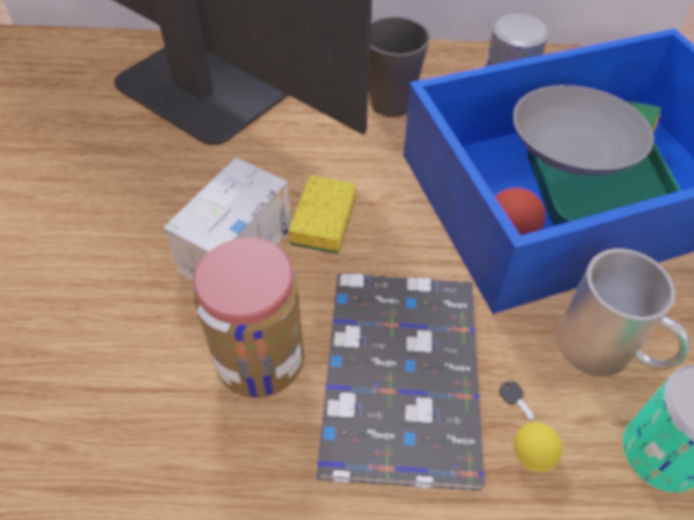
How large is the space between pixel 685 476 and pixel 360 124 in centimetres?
47.9

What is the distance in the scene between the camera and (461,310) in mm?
672

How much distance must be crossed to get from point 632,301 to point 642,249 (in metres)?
0.078

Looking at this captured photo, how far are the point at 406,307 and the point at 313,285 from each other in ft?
0.356

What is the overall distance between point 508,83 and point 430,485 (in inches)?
19.06

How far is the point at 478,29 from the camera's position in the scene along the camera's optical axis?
109.9 cm

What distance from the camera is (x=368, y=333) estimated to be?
65.5cm

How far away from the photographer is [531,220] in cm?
69.1

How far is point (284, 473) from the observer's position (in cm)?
58.6

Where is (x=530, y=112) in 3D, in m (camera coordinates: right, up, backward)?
(0.225, 0.182, -0.762)

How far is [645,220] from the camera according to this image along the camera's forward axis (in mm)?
636

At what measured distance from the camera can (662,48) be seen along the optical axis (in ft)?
2.682

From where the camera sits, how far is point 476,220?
2.165ft

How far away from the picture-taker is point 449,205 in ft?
2.369

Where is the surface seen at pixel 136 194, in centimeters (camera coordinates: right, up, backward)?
(-26.1, 8.2, -78.8)

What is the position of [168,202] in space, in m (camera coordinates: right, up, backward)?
(-0.219, 0.072, -0.781)
